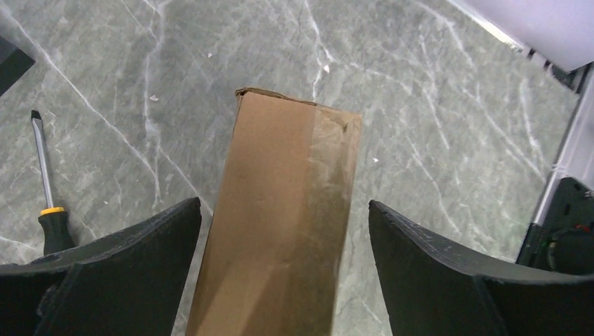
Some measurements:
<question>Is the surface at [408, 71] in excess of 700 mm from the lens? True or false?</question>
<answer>False.</answer>
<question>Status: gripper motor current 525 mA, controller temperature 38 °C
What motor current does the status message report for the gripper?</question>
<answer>525 mA</answer>
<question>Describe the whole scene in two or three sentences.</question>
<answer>A tall brown cardboard box with a strip of clear, shiny tape along one side is between two black gripper fingers. The surface beneath is grey with pale, marble-like veins, and a screwdriver with a black and orange-yellow handle lies on the left. Part of a white object with dark parts is visible along the right edge.</answer>
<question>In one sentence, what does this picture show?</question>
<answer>A brown cardboard box sits between two dark gripper fingers above a grey marbled surface, with a screwdriver lying off to the left.</answer>
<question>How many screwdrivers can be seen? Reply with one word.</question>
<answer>One</answer>
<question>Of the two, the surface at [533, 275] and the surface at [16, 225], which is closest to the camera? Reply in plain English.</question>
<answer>The surface at [533, 275], it seems.</answer>
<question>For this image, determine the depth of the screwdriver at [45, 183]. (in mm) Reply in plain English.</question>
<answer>Estimated at 277 mm.</answer>
